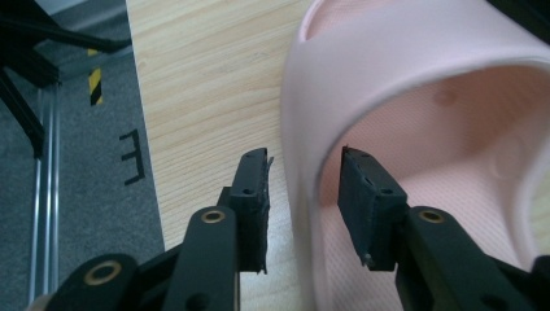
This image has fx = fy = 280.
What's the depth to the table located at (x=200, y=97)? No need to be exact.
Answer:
roughly 20 centimetres
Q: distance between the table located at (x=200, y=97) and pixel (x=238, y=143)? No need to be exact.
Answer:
roughly 5 centimetres
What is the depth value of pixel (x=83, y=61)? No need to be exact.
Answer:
roughly 109 centimetres
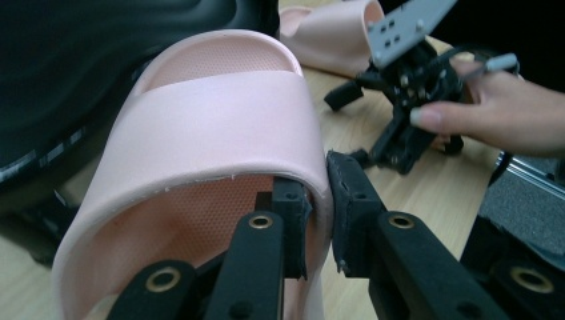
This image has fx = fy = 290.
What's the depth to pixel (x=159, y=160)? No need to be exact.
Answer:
roughly 8 centimetres
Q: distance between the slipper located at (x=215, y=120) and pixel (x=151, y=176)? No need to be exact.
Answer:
roughly 3 centimetres
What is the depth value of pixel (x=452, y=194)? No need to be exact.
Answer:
roughly 29 centimetres
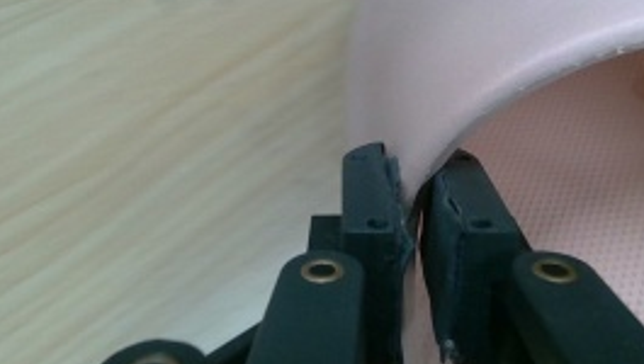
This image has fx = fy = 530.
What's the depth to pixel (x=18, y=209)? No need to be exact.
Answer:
roughly 20 centimetres
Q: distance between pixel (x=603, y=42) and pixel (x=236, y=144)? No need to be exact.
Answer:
roughly 14 centimetres
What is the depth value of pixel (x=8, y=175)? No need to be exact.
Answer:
roughly 20 centimetres
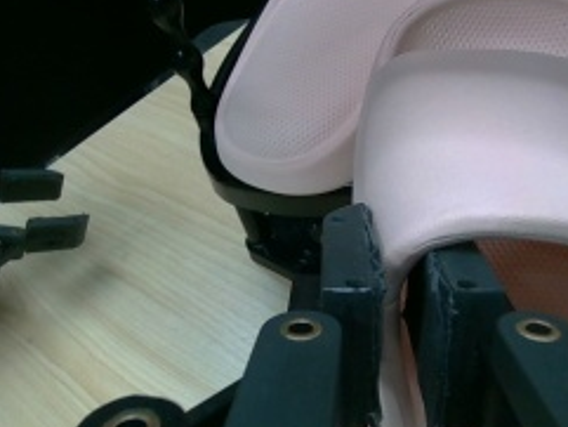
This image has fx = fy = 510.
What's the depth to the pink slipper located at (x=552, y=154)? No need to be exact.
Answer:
roughly 11 centimetres
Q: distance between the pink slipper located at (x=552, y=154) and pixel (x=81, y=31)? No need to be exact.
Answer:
roughly 142 centimetres
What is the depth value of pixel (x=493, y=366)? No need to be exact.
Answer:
roughly 7 centimetres
